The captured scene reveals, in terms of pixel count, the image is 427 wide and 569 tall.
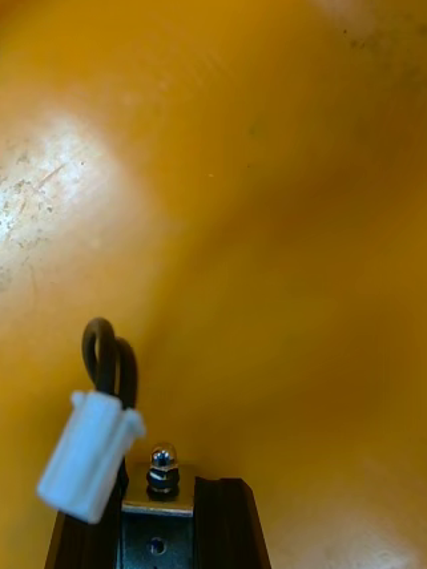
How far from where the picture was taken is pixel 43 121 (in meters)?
0.09

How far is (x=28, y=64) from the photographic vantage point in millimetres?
88

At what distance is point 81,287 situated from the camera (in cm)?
9.8

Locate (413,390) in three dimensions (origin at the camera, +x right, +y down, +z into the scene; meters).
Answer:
(0.038, 0.020, 0.106)

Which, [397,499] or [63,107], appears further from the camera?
[397,499]

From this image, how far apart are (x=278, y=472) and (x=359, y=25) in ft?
0.28

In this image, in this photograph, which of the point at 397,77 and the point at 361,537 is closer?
the point at 397,77

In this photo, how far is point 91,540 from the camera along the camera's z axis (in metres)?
0.08

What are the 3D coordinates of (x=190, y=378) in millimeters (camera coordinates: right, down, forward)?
(-5, 18, 103)

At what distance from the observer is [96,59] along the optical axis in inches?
3.50

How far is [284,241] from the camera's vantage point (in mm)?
98

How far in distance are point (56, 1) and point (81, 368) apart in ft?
0.22

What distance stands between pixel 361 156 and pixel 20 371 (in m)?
0.08

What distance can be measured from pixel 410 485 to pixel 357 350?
0.101ft

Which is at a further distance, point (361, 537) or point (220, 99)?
point (361, 537)

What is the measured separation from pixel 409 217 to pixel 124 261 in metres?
0.05

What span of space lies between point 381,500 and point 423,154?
2.69 inches

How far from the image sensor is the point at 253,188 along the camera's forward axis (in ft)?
0.31

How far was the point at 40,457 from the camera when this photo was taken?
0.348 ft

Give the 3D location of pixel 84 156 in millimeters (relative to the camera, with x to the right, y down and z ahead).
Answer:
(-24, -23, 93)

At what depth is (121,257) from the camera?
97 mm
